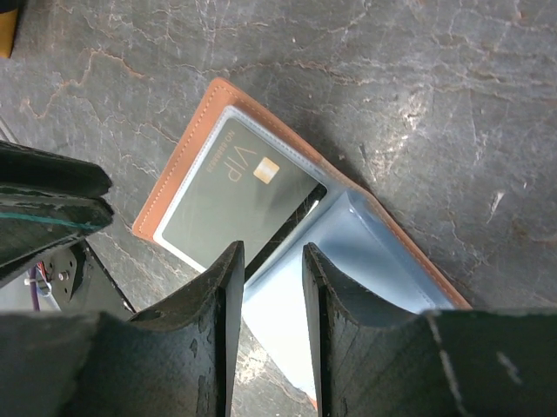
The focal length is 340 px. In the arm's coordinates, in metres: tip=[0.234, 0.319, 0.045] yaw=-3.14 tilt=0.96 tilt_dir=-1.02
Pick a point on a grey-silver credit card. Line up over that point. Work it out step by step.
Grey-silver credit card: at (248, 195)
Going straight down, the gripper lands at: (294, 242)
Gap right in the picture ≈ -0.018 m
Gap up in the picture ≈ 0.023 m
Picture right, in the arm's axes = (cos(yaw), sin(yaw)) = (cos(-3.14), sin(-3.14)) = (-1.000, -0.002)
Picture up, in the arm's axes = (-sin(yaw), cos(yaw)) = (0.002, -1.000)
Move = gap right * picture right + gap up * picture up = -0.018 * (-1.000, -0.002) + 0.023 * (0.002, -1.000) = (0.018, -0.023) m
Goal = tip + move = (0.234, 0.319) + (0.018, -0.023) = (0.252, 0.296) m
Length of the move = sqrt(0.018^2 + (-0.023)^2) = 0.029 m
Already lined up (within 0.02 m)? 0.029 >= 0.02, so no
